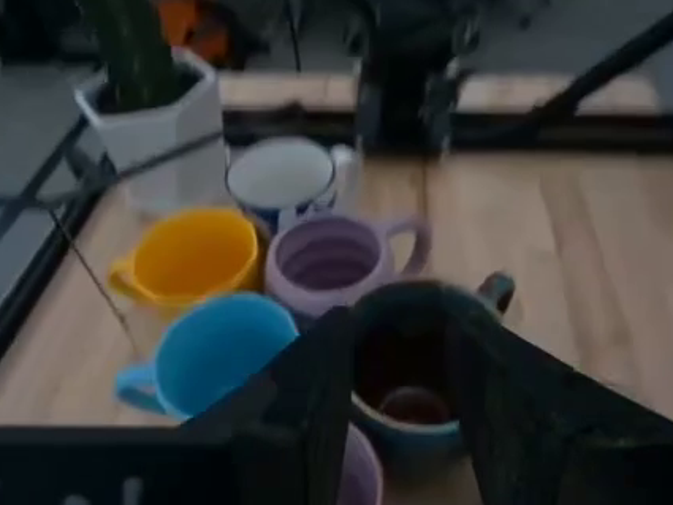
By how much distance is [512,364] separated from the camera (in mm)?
76

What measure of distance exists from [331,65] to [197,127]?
2.304 metres

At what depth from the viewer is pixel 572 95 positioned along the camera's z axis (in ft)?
2.014

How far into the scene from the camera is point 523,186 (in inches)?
24.10

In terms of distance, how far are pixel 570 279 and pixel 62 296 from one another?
521mm

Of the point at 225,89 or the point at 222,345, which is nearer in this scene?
the point at 222,345

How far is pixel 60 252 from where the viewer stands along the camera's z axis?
0.583 m

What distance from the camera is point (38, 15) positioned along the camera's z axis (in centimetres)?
282.1

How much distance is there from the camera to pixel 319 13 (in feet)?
10.275

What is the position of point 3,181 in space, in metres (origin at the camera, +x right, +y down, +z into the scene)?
(-1.449, -0.312, 2.292)

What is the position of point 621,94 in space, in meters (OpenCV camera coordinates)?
(0.415, -0.230, 0.717)

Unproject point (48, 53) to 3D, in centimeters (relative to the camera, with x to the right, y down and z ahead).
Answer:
(-163.6, -113.7, 296.4)

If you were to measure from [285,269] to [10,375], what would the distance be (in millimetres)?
304

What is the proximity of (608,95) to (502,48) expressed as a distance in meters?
2.073

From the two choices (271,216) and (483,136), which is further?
(483,136)

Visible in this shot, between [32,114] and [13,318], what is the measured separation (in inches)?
102.59

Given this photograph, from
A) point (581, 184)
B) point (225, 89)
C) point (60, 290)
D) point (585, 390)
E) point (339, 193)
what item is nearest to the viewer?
point (585, 390)

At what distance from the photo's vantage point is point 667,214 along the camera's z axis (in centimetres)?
56.5

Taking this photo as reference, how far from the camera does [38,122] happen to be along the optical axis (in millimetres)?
2609

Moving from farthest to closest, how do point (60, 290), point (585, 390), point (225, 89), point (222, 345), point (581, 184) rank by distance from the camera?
point (225, 89) → point (581, 184) → point (60, 290) → point (222, 345) → point (585, 390)

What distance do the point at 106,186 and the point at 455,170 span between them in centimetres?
44.2

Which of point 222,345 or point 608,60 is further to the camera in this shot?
point 608,60

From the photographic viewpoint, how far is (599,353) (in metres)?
0.451
